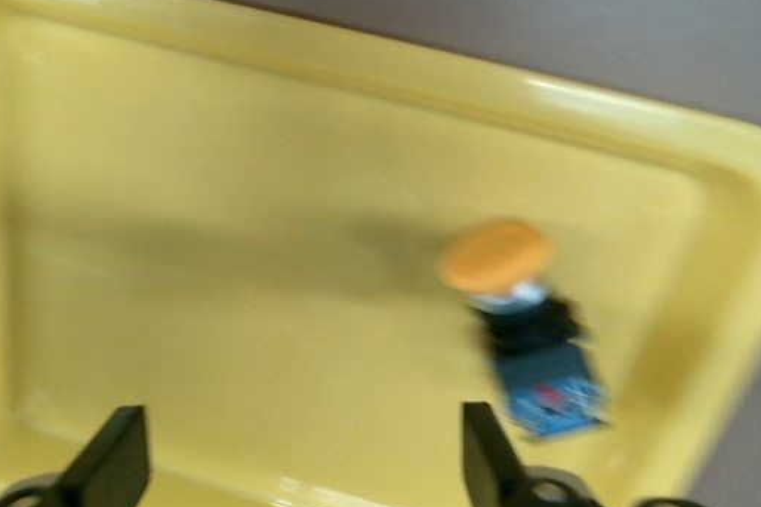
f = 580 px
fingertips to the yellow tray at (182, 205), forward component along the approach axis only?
0.088 metres

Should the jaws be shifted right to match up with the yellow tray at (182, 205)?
no

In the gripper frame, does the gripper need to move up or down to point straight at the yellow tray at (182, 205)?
up

